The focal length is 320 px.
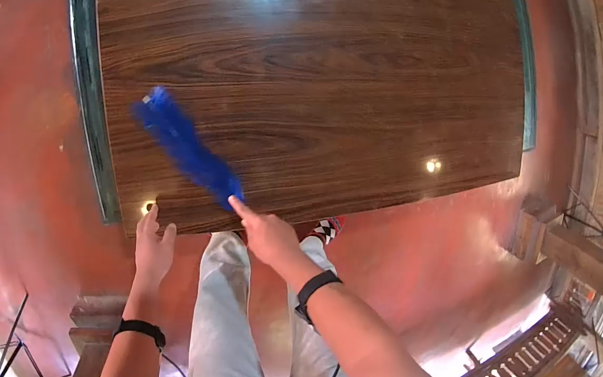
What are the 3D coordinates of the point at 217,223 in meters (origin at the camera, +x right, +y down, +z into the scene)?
(-0.173, 0.075, 0.656)

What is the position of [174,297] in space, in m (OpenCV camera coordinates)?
(-0.480, 0.445, 1.161)

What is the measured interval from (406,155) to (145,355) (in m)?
0.65

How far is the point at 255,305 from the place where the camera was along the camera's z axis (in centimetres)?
121.1

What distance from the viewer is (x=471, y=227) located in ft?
4.68

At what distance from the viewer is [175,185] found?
0.59 metres

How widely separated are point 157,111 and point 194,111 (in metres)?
0.07

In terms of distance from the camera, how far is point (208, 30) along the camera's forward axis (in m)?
0.53

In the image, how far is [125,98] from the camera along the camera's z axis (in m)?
0.53

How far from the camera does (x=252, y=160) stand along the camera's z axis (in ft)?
2.04

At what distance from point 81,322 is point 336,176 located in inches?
39.06

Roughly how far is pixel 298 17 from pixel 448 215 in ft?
3.58

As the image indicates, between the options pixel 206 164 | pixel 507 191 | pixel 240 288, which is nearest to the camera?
pixel 206 164

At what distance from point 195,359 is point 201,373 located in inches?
1.95

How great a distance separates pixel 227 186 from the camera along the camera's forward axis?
2.026ft

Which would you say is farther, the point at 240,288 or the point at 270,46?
the point at 240,288

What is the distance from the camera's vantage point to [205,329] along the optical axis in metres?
0.63

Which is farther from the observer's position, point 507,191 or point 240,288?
point 507,191

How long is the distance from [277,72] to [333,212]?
0.33m

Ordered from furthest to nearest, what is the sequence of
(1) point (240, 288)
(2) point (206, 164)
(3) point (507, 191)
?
(3) point (507, 191)
(1) point (240, 288)
(2) point (206, 164)

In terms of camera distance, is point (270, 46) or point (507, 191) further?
point (507, 191)

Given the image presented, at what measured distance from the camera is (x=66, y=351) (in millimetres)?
1070

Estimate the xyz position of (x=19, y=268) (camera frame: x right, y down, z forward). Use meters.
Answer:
(-1.079, 0.355, 0.889)
